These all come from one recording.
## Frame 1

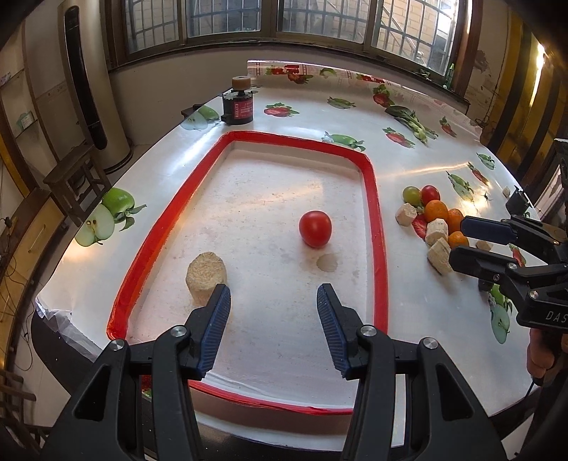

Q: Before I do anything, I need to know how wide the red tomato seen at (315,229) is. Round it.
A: Just about 3 cm.
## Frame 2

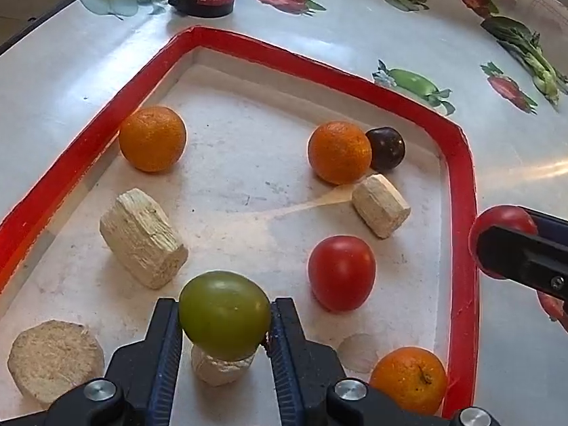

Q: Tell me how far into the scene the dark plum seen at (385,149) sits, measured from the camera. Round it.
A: 24 cm or so.
